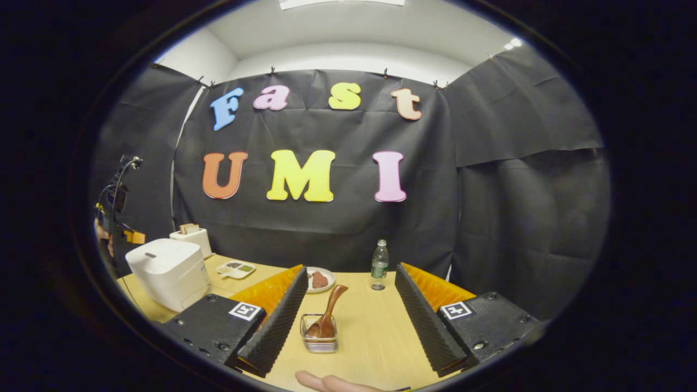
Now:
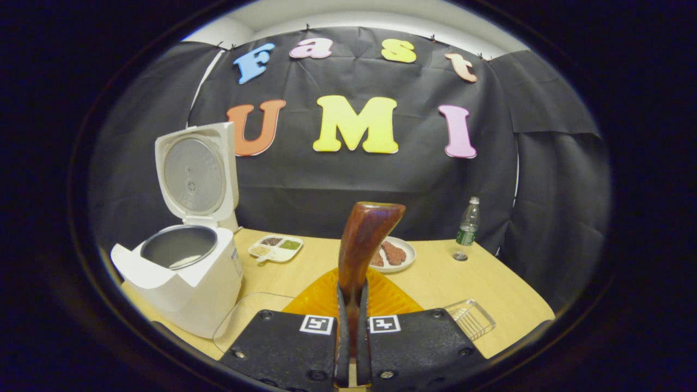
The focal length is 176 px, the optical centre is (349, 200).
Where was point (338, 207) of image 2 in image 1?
[285, 243]
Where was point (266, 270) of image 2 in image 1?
[226, 282]
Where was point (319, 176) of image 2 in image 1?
[271, 219]
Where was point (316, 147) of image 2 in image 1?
[268, 196]
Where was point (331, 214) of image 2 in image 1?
[280, 249]
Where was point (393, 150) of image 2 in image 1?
[329, 199]
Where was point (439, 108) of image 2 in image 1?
[373, 155]
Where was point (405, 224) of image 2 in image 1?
[341, 258]
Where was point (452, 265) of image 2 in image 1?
[366, 293]
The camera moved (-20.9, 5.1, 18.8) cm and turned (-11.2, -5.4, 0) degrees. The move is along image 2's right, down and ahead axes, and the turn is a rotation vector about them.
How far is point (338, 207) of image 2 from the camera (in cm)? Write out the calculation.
Match in image 1: (285, 243)
Lens distortion: too large to triangulate
Depth ≈ 72.4 cm
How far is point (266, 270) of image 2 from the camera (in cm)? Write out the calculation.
Match in image 1: (226, 282)
Lens distortion: too large to triangulate
Depth ≈ 40.6 cm
